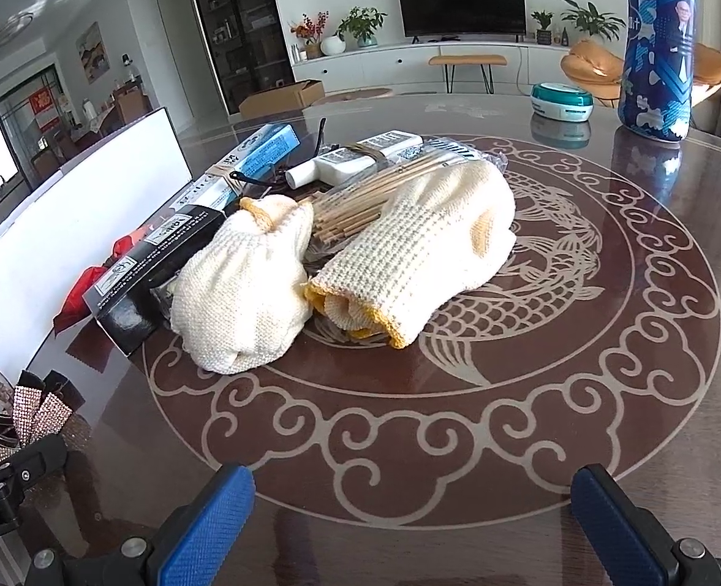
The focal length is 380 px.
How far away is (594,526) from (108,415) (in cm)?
22.7

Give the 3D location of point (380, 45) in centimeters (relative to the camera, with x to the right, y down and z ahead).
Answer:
(8.2, -197.3, 252.0)

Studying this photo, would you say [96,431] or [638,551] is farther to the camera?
[96,431]

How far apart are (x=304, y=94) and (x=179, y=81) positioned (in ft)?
8.850

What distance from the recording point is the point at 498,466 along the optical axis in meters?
0.110

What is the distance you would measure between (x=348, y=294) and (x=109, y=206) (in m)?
0.317

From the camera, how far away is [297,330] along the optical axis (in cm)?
16.0

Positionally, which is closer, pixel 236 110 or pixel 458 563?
pixel 458 563

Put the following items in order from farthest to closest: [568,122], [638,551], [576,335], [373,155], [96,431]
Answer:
[568,122] > [373,155] > [96,431] > [576,335] > [638,551]

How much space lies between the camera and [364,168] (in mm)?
272

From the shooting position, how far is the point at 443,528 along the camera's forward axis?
3.90 inches

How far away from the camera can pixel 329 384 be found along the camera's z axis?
0.496ft

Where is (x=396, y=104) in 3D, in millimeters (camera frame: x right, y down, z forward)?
(40, -257, 464)

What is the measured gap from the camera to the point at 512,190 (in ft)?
0.786

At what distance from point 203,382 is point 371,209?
136 millimetres

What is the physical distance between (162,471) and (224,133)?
0.583 metres

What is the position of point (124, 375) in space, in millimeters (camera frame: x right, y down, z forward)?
(-142, 41, 188)

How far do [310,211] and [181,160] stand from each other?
29.0 centimetres

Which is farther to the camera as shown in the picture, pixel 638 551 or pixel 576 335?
pixel 576 335

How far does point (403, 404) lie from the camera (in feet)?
0.448

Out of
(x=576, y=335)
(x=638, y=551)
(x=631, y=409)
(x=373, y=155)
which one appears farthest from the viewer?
(x=373, y=155)

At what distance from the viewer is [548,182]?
0.243m

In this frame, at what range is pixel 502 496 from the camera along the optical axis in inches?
4.00
